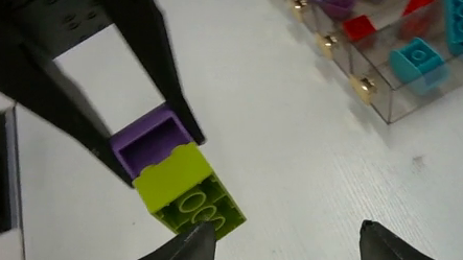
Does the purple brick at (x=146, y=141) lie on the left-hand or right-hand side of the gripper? Left.
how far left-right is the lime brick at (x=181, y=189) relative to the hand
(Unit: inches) Left by 1.7 in.
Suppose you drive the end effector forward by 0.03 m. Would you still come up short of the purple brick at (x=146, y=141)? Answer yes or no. Yes.
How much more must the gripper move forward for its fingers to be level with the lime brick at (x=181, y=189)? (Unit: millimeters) Approx. 24 mm.
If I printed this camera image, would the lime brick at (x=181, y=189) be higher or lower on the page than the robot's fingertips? Higher.
